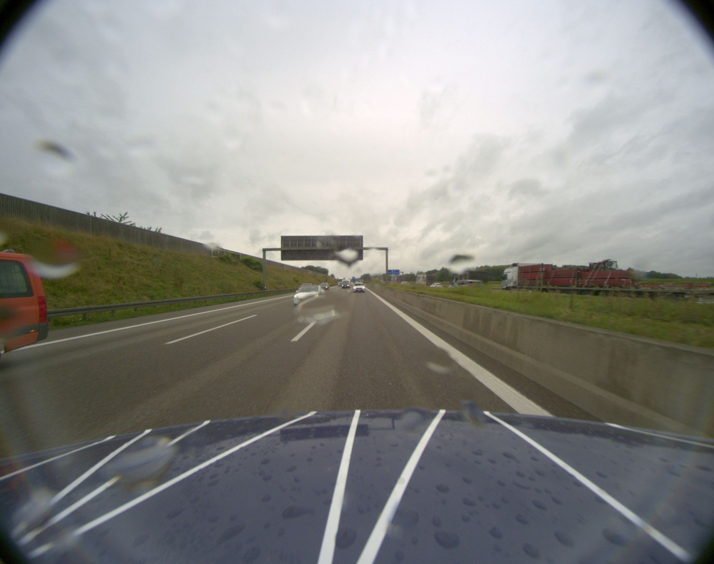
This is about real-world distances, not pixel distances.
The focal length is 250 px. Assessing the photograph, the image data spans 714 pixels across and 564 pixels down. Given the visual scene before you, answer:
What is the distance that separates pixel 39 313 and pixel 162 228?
4436 centimetres

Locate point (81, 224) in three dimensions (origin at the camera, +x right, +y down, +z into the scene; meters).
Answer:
(-25.06, -5.47, 22.71)

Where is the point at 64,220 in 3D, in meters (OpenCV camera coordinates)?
(-25.11, -5.51, 21.38)

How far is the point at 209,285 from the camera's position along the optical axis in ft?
95.4

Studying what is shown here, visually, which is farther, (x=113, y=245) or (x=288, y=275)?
(x=288, y=275)

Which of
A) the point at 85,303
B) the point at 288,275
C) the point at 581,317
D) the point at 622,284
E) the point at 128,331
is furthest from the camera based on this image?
the point at 288,275

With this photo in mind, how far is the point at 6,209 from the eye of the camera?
1789 centimetres

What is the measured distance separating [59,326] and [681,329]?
11.9 m

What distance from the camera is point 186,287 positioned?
983 inches

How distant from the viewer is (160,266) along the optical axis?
2594cm

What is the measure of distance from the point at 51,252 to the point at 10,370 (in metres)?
18.5

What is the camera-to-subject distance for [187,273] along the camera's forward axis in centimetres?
2863

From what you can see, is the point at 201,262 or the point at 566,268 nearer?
the point at 566,268

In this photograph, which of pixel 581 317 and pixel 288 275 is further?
pixel 288 275

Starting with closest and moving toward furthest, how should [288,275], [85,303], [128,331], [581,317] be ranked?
[581,317]
[128,331]
[85,303]
[288,275]

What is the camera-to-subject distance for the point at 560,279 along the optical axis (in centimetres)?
2116

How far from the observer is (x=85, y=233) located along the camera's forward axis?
22.9m

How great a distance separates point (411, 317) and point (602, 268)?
16994 millimetres

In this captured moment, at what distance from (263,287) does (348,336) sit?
3752 centimetres

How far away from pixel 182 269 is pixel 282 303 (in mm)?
16080

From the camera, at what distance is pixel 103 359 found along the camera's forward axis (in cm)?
607

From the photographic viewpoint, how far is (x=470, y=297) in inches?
387

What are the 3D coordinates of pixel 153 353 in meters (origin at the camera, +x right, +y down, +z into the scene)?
(-5.34, 1.78, 6.52)
